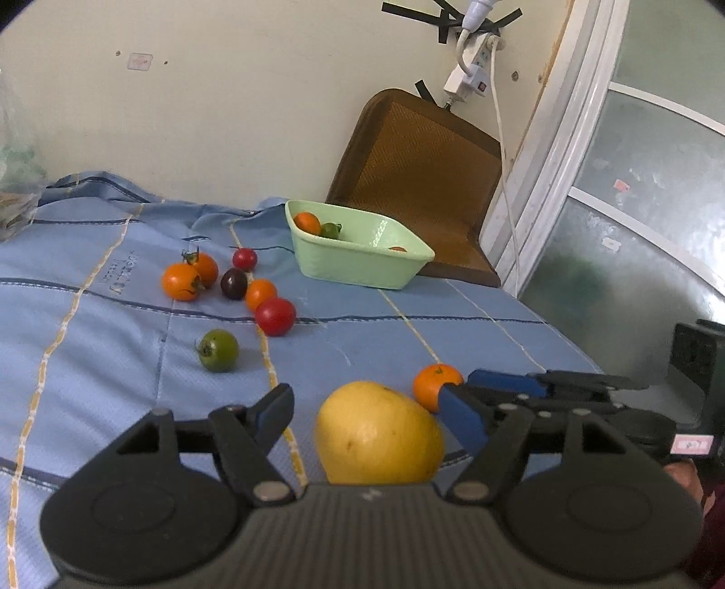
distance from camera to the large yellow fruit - 0.122 metres
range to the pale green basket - 0.356 metres
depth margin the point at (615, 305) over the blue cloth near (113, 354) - 0.353 metres
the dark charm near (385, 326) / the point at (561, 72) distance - dark charm not visible
